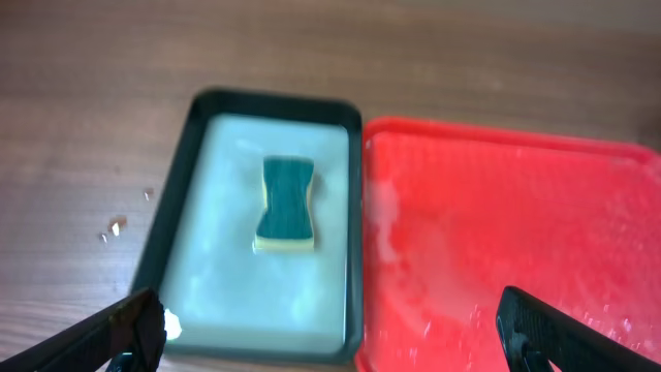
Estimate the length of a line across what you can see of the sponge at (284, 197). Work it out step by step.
Real size ≈ 9.5 cm
Edge pixels: (284, 157), (284, 250)
Size in pixels = 250 − 157 = 93 px
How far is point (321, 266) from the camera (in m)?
0.326
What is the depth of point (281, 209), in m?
0.318
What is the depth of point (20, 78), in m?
0.404
